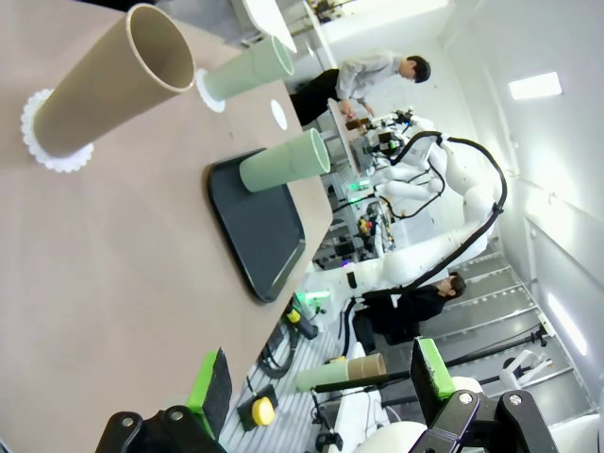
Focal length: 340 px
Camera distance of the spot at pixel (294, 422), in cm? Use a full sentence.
The spot at pixel (294, 422) is at a depth of 84.1 centimeters.
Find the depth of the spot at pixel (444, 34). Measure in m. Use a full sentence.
The range from the camera to the spot at pixel (444, 34) is 4.176 meters.
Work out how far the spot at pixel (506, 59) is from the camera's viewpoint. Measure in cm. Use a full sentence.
In camera coordinates, the spot at pixel (506, 59) has a depth of 291.6 centimeters.
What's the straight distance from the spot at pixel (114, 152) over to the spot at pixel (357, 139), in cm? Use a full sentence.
The distance separating the spot at pixel (114, 152) and the spot at pixel (357, 139) is roughly 243.9 centimeters.
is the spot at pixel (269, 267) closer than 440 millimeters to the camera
No.
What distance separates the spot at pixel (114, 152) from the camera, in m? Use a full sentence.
From the lens, the spot at pixel (114, 152) is about 0.359 meters away.
